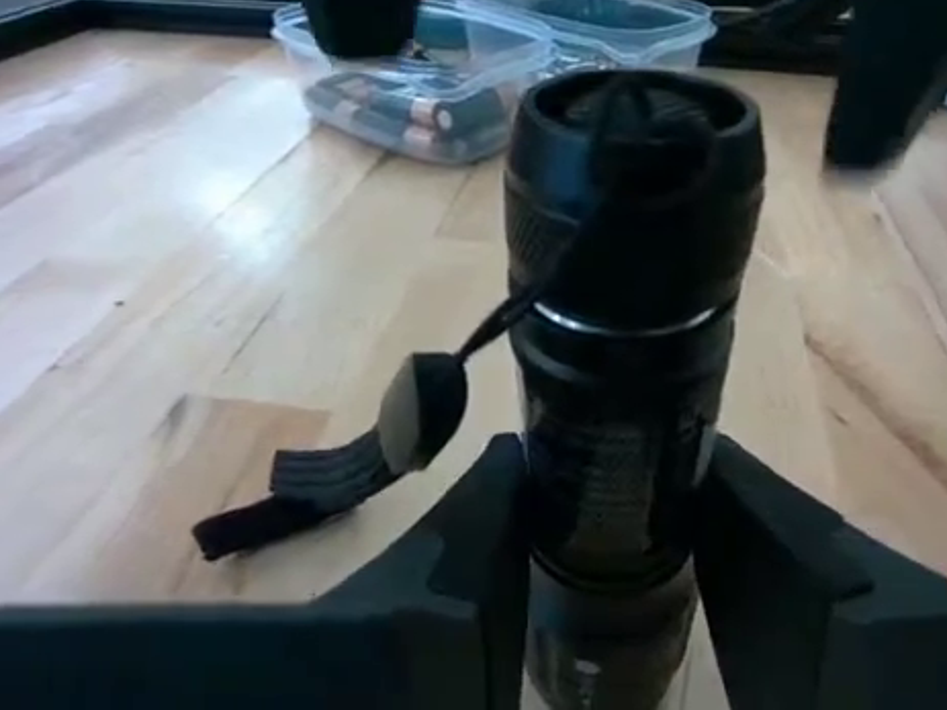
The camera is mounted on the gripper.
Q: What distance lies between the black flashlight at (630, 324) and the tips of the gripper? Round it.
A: 0.05 m
